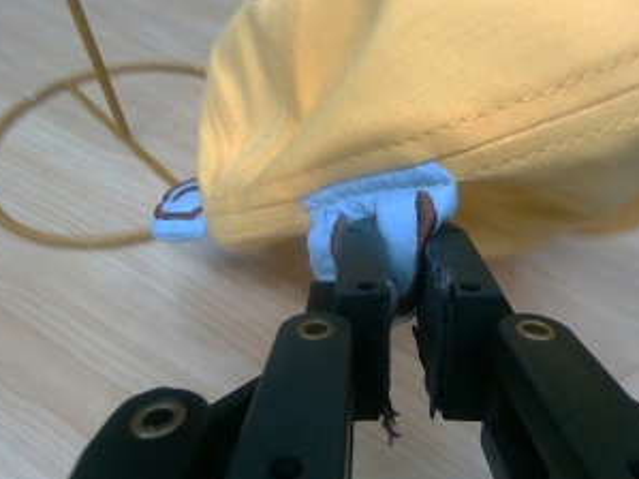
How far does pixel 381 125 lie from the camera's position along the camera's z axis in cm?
9.5

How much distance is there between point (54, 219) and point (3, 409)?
3.85 inches

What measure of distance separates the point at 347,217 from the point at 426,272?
0.094 feet

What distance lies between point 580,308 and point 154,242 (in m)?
0.21

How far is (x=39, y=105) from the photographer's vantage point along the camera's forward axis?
30.7 centimetres

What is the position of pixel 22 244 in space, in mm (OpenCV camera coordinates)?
(-146, 3, 238)

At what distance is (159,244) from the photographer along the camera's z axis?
0.781ft

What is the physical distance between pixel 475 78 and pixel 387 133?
2.0 cm

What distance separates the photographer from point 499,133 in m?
0.09

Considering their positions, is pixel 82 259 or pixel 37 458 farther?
pixel 82 259

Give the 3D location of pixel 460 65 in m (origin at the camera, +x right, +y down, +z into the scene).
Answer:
(0.029, -0.035, 0.092)

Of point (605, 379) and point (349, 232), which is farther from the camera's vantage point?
point (349, 232)

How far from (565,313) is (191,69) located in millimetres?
284

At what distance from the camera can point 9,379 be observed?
0.643 ft

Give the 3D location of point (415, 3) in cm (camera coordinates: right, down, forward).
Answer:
(2.0, -4.8, 9.2)

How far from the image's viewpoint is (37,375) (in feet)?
0.65

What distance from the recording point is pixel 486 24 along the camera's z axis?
106 millimetres

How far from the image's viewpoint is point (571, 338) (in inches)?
2.63

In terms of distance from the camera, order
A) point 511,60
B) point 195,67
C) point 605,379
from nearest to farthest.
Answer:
point 605,379, point 511,60, point 195,67

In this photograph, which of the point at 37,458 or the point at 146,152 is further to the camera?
the point at 146,152

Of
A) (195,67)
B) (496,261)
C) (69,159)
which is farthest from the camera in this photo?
(195,67)

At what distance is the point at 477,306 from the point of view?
0.244 feet

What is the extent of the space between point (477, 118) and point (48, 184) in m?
0.25
